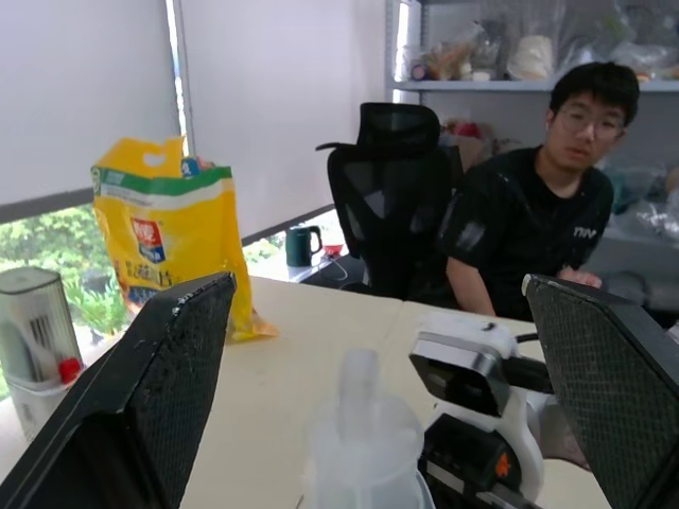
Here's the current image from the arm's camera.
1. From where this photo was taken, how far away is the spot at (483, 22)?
about 147.5 centimeters
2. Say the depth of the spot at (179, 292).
about 8.0 centimeters
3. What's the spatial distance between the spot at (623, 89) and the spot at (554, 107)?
about 13.1 centimeters
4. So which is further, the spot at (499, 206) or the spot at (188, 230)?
the spot at (499, 206)
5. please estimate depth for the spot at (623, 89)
about 85.0 centimeters
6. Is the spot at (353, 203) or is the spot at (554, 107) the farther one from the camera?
the spot at (353, 203)
